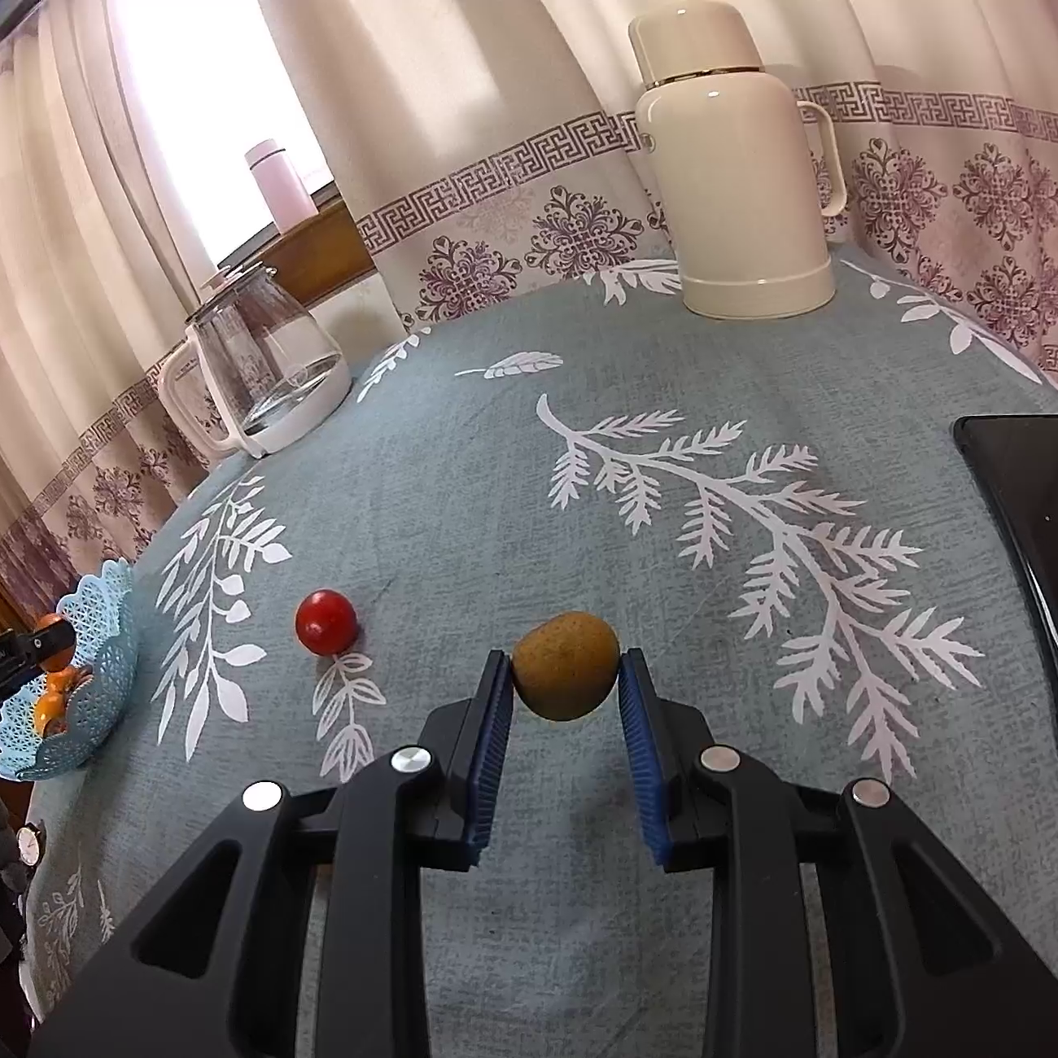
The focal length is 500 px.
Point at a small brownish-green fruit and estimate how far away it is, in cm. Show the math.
Position in the image: (565, 664)
Edge pixels: (546, 622), (591, 712)
Span in pixels = sqrt((591 - 546)**2 + (712 - 622)**2) = 101 px
Physical span ~ 2.4 cm
Depth = focal length * physical span / span in pixels = 500 * 2.4 / 101 = 11.9 cm
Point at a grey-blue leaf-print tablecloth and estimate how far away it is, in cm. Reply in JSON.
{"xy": [487, 487], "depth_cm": 25.9}
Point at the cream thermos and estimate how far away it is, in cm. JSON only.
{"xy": [732, 163], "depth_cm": 24.5}
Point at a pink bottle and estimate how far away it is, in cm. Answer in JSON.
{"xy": [276, 184], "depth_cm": 48.8}
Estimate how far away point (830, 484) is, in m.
0.180
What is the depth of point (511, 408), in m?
0.313
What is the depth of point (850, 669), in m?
0.126
